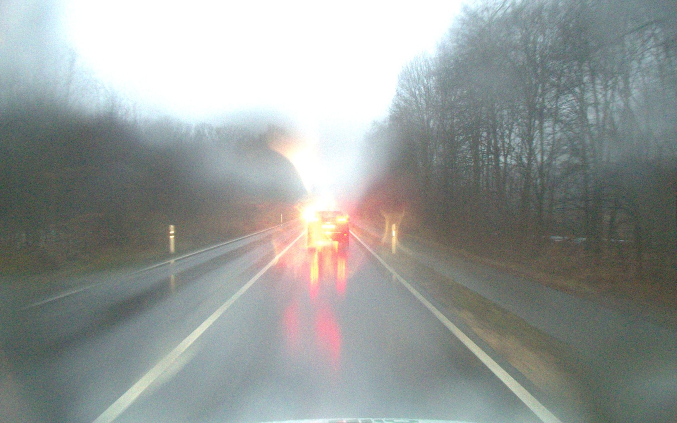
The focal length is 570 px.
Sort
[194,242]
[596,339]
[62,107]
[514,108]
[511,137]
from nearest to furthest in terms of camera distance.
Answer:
[596,339] < [194,242] < [62,107] < [511,137] < [514,108]

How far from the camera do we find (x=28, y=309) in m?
9.31

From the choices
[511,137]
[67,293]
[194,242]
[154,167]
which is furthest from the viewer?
[154,167]

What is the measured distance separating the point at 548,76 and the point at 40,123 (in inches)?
933

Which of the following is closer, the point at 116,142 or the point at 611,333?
the point at 611,333

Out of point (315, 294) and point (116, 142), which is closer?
point (315, 294)

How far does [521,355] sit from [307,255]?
54.0 ft

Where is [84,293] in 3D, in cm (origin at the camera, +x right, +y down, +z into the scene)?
(-519, 162, 1139)

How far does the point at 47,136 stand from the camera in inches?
1115

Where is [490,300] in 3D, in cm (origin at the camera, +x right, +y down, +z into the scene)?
(264, 160, 1027)

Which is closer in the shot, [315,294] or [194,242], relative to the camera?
[194,242]

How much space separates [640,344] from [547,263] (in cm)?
1721

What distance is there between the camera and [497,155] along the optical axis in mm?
31863

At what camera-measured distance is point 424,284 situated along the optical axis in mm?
12278

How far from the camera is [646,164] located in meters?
17.2

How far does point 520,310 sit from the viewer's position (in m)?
9.57

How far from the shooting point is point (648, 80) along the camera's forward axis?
54.4 ft

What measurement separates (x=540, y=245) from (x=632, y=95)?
42.9ft

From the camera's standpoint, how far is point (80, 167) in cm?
3066

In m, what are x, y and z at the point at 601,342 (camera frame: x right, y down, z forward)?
(3.38, 1.68, 7.48)

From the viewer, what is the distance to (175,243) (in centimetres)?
2087

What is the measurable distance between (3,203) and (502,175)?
25.0m

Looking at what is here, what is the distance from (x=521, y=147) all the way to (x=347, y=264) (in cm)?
1369
